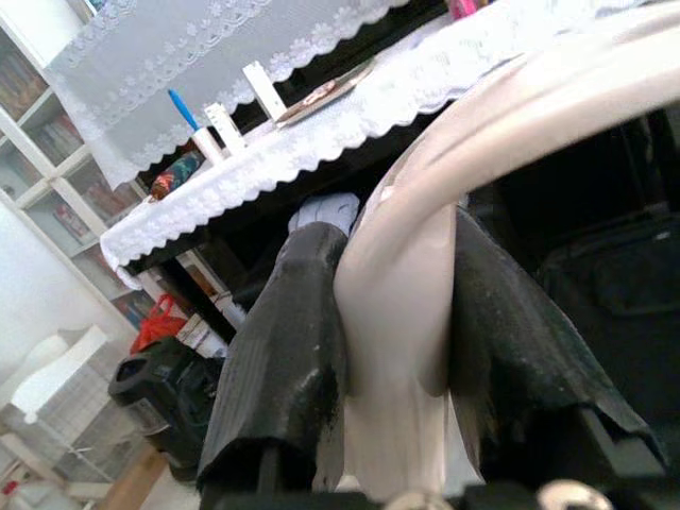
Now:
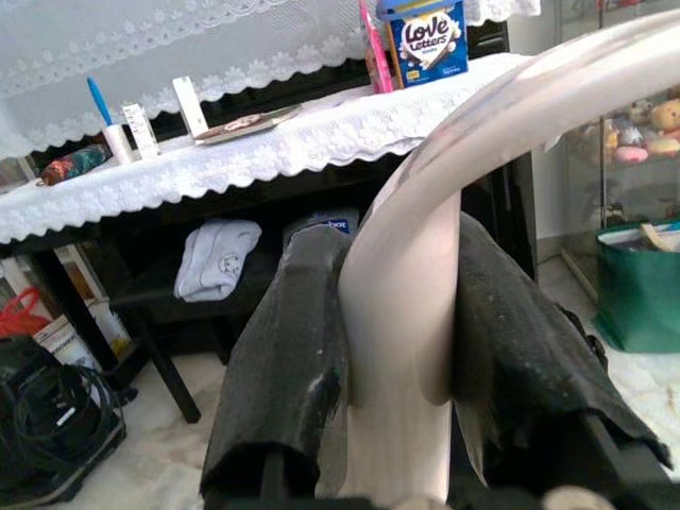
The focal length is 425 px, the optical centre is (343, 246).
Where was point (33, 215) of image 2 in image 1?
[152, 229]
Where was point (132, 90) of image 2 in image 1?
[209, 90]
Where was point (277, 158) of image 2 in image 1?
[363, 121]
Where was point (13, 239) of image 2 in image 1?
[142, 254]
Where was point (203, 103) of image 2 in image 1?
[275, 84]
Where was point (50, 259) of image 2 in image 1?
[174, 266]
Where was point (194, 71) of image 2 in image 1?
[261, 54]
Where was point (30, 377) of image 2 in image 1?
[183, 373]
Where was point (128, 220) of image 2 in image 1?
[232, 217]
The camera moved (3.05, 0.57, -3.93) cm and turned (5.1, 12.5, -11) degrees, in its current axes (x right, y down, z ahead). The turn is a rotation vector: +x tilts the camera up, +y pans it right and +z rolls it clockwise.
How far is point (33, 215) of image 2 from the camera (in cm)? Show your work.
Same point in image 1: (152, 229)
Lens distortion: small
With the camera's turn undone = (152, 229) rotated by (-5.1, -12.5, 11) degrees = (32, 216)
Parallax in x = 32 - 33 = -1 px, too small to triangulate
Estimated depth: about 101.1 cm
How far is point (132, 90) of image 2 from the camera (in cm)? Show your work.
Same point in image 1: (209, 90)
Lens distortion: small
With the camera's turn undone = (209, 90) rotated by (-5.1, -12.5, 11) degrees = (137, 87)
Parallax in x = 137 - 132 = 5 px, too small to triangulate
Estimated depth: about 112.0 cm
